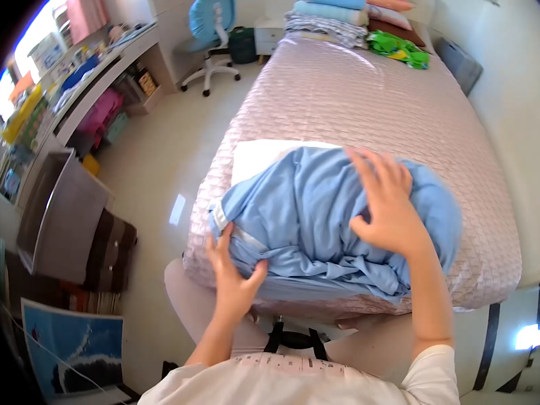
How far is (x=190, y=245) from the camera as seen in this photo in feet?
1.56

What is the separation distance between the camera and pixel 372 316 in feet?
1.77

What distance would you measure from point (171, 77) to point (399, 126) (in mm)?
1737

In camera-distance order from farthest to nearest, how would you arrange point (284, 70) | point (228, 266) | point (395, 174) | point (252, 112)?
point (284, 70) > point (252, 112) > point (228, 266) > point (395, 174)

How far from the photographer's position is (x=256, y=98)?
64.9cm

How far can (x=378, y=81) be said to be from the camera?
26.61 inches

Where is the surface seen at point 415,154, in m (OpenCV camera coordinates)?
(0.444, -0.152, 0.514)

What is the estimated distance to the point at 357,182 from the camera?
0.932 ft

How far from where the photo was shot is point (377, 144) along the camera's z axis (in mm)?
542

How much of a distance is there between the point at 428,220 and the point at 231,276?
0.33 meters

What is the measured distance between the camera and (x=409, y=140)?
545mm

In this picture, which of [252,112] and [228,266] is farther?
[252,112]

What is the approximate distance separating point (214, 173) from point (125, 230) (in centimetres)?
69.6

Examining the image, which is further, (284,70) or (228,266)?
(284,70)

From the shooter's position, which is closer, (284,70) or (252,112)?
(252,112)

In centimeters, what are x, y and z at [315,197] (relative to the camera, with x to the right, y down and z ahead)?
(6.6, -0.8, 29.6)

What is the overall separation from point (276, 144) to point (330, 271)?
1.168 ft

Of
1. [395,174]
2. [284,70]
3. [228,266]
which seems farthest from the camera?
[284,70]

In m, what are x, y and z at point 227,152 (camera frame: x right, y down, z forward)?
(-0.120, -0.137, 0.558)

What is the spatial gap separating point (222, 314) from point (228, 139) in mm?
458

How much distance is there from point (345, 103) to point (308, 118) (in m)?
0.16

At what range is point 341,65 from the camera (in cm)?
74.3

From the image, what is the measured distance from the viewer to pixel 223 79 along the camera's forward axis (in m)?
1.51
